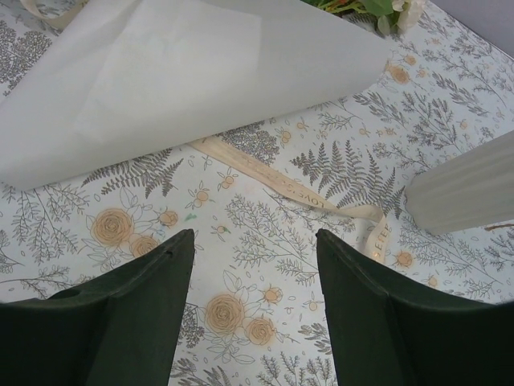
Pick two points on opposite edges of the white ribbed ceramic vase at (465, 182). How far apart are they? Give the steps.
Actual span ~ 7.6 cm
Edge pixels: (454, 158), (485, 224)
Apparent span = sqrt((485 - 454)**2 + (224 - 158)**2) = 73 px
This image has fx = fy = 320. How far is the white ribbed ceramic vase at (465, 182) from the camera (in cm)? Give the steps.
Depth = focal length * actual span / apparent span = 320 * 7.6 / 73 = 33.3 cm
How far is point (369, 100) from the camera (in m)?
0.442
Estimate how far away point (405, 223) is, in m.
0.399
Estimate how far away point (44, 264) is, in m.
0.304
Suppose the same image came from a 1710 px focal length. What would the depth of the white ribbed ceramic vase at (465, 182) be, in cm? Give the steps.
Depth = focal length * actual span / apparent span = 1710 * 7.6 / 73 = 178.0 cm
